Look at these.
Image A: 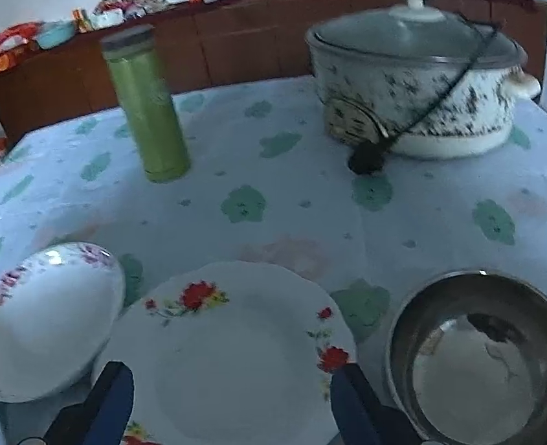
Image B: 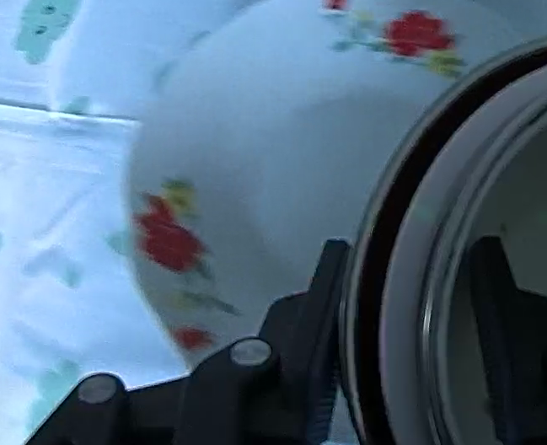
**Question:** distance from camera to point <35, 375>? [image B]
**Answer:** Around 22.0 centimeters.

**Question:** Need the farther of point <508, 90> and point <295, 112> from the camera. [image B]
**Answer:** Point <295, 112>.

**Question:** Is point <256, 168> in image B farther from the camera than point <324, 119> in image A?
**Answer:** Nope.

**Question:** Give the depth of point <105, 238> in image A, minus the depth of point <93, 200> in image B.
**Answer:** 16.4 centimeters.

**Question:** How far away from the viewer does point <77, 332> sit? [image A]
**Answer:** Around 30.8 centimeters.

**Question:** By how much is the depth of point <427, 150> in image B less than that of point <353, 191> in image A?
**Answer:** 31.7 centimeters.

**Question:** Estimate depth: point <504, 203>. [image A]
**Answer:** Around 36.6 centimeters.

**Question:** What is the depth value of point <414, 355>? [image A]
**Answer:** Around 22.0 centimeters.

